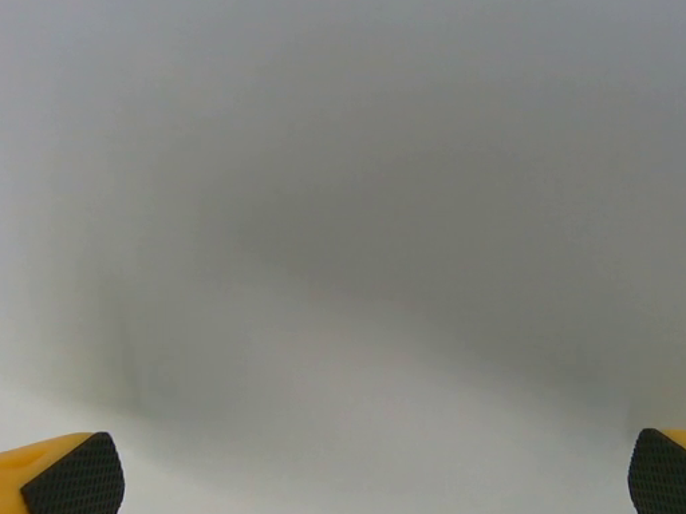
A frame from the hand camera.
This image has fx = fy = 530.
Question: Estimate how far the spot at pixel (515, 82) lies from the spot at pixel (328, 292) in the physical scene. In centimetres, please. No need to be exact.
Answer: 5 centimeters

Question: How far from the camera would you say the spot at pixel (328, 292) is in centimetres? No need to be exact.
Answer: 9 centimeters

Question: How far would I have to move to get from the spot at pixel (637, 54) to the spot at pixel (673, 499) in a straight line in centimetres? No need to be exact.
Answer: 7 centimeters

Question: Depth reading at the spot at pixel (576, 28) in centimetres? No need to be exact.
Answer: 8 centimeters

